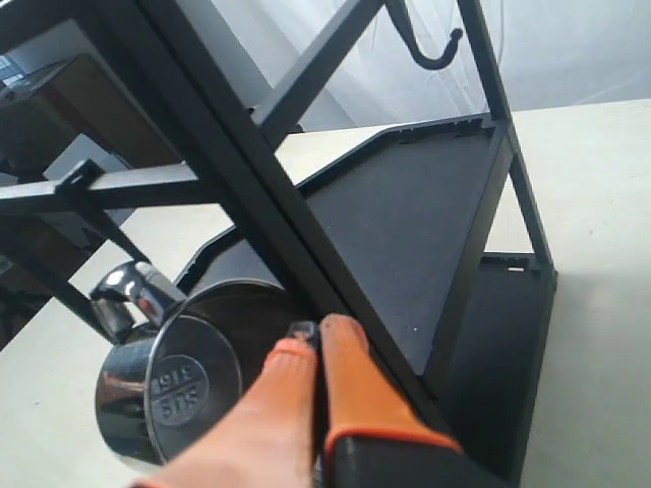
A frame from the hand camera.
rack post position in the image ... column 264, row 193
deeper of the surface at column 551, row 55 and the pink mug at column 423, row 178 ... no pink mug in this image
